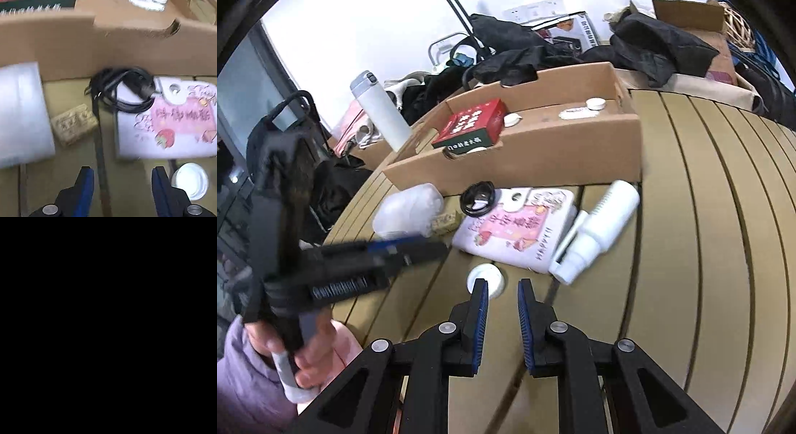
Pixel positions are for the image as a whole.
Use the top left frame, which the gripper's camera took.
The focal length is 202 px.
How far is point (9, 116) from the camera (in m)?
0.105
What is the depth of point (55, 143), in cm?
14.1
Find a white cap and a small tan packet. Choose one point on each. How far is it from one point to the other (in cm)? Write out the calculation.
White cap: at (189, 180), depth ≈ 14.4 cm
Small tan packet: at (74, 125), depth ≈ 14.6 cm
Offset across the image ≈ 9.7 cm
Depth offset = 14.6 - 14.4 = 0.2 cm
Total distance = √(offset across the image² + depth offset²) = √(9.7² + 0.2²) = 9.7 cm
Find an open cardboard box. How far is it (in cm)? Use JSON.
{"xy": [91, 49], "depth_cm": 14.3}
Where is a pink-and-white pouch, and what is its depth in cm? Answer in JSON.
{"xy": [172, 125], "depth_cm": 15.6}
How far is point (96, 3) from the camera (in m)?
0.240
